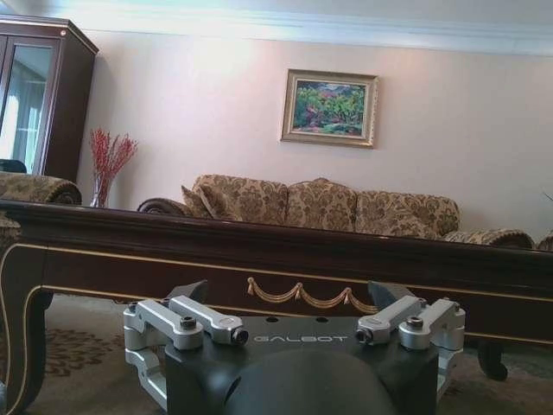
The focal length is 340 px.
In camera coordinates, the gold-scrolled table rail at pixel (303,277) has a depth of 2.5 ft.
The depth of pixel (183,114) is 10.0 ft.
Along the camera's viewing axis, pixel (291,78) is 9.9 ft out.
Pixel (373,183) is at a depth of 9.5 ft.
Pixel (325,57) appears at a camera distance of 10.0 ft.
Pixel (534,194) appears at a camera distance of 9.2 ft.
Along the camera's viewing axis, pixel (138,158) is 9.9 ft out.
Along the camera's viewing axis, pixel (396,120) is 9.6 ft out.
